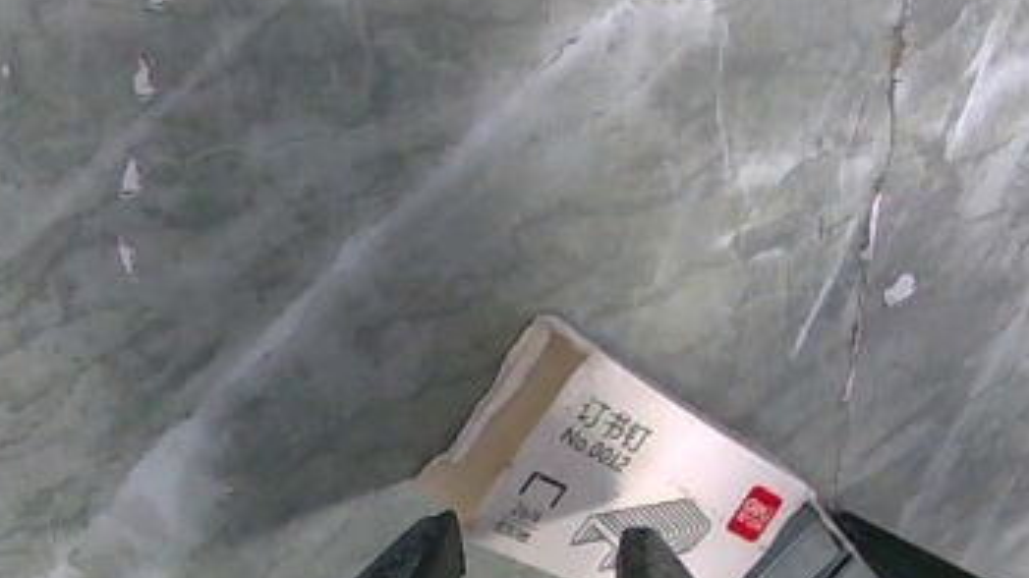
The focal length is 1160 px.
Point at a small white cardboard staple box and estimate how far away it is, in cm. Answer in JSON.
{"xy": [576, 452], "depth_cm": 16.9}
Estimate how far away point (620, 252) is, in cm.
16.1
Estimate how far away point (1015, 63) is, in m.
0.182
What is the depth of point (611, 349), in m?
0.169
